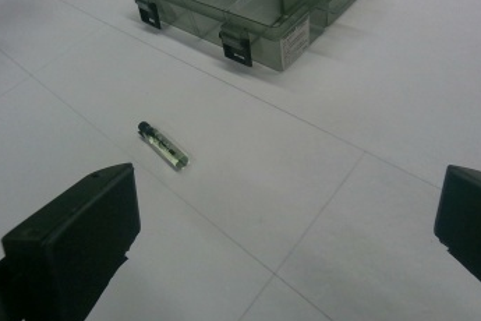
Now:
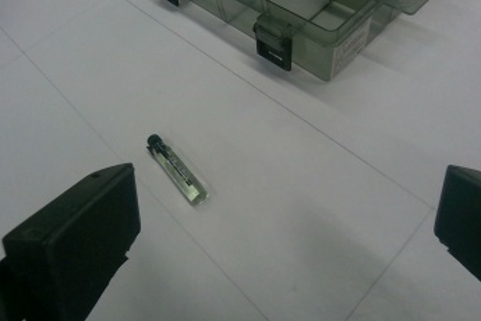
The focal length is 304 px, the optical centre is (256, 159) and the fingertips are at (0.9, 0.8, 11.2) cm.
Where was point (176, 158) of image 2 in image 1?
[161, 136]
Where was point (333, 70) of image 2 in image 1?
[284, 61]
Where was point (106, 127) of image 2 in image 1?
[104, 122]
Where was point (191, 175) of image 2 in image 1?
[175, 147]
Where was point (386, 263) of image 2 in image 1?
[330, 194]
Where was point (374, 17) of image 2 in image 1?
[311, 20]
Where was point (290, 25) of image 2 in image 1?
[246, 29]
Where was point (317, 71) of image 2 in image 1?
[272, 64]
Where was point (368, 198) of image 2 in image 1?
[316, 150]
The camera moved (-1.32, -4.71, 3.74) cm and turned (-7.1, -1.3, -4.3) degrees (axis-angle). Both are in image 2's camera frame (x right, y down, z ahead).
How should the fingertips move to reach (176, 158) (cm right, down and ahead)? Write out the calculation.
Same point in image 1: (161, 136)
Lens distortion: small
Without the rotation = (161, 136) rotated by (7.1, 1.3, 4.3) degrees = (170, 91)
Disparity in y = 91 − 158 = -67 px
Pixels from centre = 91 − 159 = -68 px
Depth = (focal length × move down − pixels from centre × move ahead) ÷ disparity = (304 × (-4.71) − (-68) × 3.74) ÷ (-67) = (-1431.84 − (-254.32)) ÷ (-67) = -1177.52 ÷ (-67) = 17.6 cm
Right of the camera = (x − centre x) × depth ÷ focal length = (176 − 256) × 17.6 ÷ 304 = -4.6 cm
Down from the camera = (y − centre y) × depth ÷ focal length = (158 − 159) × 17.6 ÷ 304 = -0.1 cm
Offset = (right, down, depth) − fingertips = (-4.6, -0.1, 17.6) − (0.9, 0.8, 11.2) = (-5.5, -0.9, 6.4) cm
Is that point where the fingertips would close? no
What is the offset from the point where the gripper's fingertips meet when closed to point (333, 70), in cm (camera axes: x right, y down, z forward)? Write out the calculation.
Same point in image 1: (284, 61)
Lens distortion: small
Without the rotation = (284, 61) rotated by (7.1, 1.3, 4.3) degrees = (302, 20)
Disparity in y = 20 − 70 = -50 px
Pixels from centre = 20 − 159 = -139 px
Depth = (focal length × move down − pixels from centre × move ahead) ÷ disparity = (304 × (-4.71) − (-139) × 3.74) ÷ (-50) = (-1431.84 − (-519.86)) ÷ (-50) = -911.98 ÷ (-50) = 18.2 cm
Right of the camera = (x − centre x) × depth ÷ focal length = (333 − 256) × 18.2 ÷ 304 = 4.6 cm
Down from the camera = (y − centre y) × depth ÷ focal length = (70 − 159) × 18.2 ÷ 304 = -5.3 cm
Offset = (right, down, depth) − fingertips = (4.6, -5.3, 18.2) − (0.9, 0.8, 11.2) = (3.7, -6.1, 7.0) cm
Is that point where the fingertips would close? no
